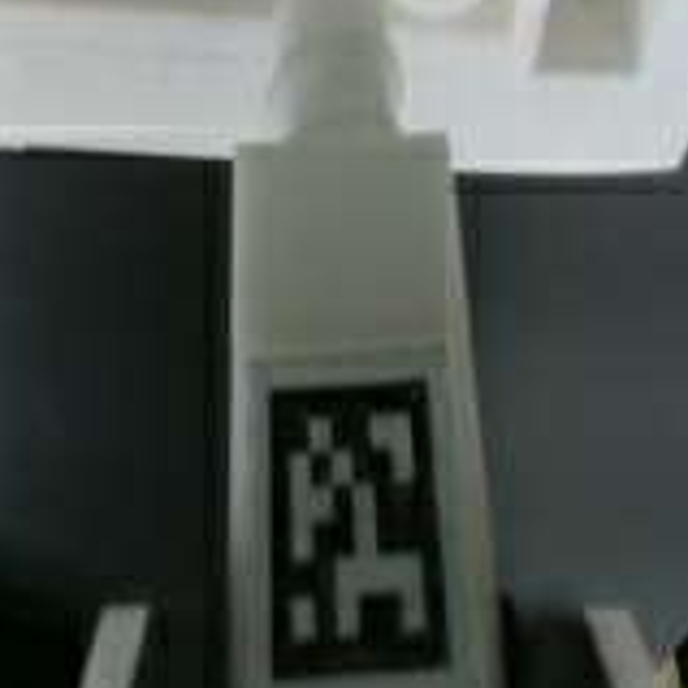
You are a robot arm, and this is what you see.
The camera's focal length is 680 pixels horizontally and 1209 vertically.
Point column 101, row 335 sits 10.3 in from the camera.
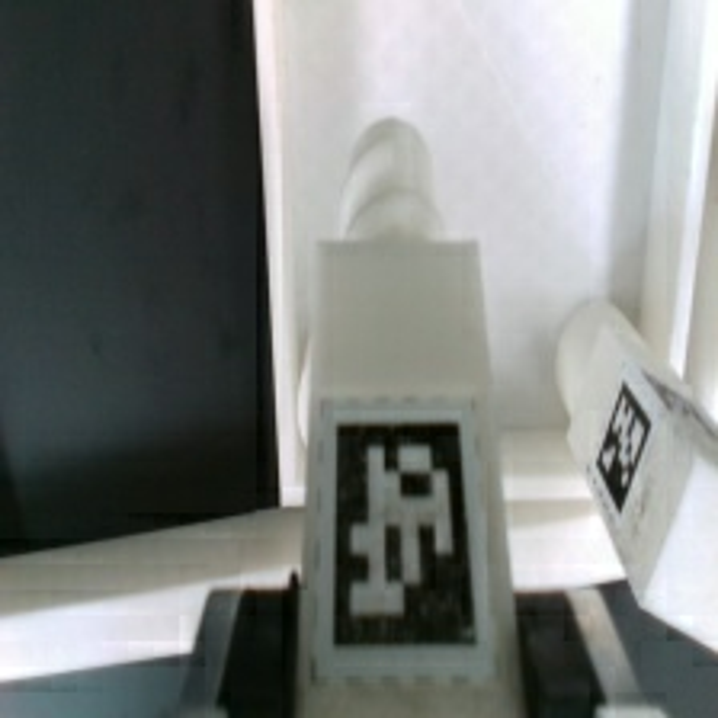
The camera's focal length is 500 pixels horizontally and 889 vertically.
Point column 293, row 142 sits 8.4 in from the camera.
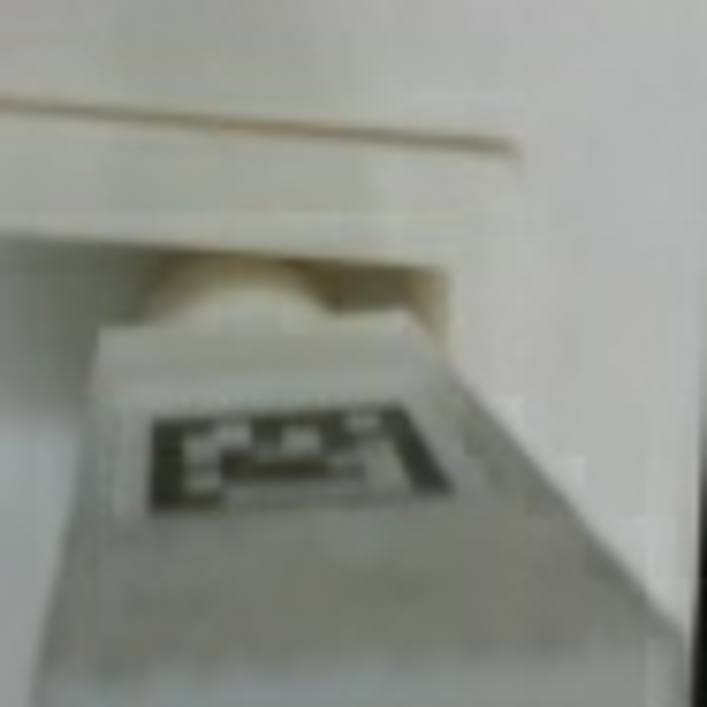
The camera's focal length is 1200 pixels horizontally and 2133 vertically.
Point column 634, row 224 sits 4.9 in from the camera.
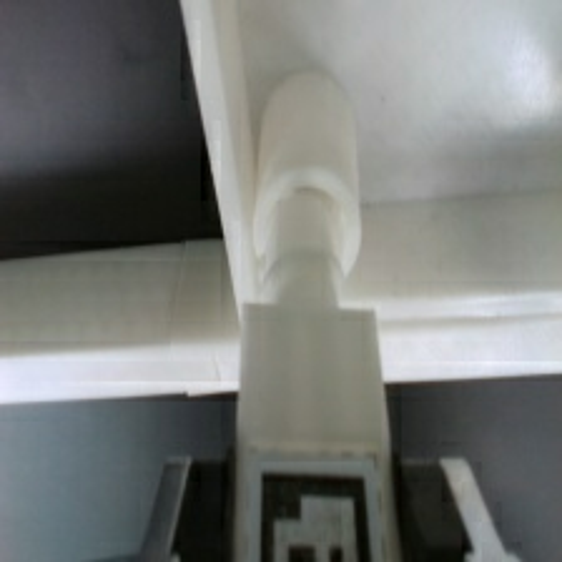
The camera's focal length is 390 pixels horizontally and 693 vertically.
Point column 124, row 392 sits 6.6 in from the camera.
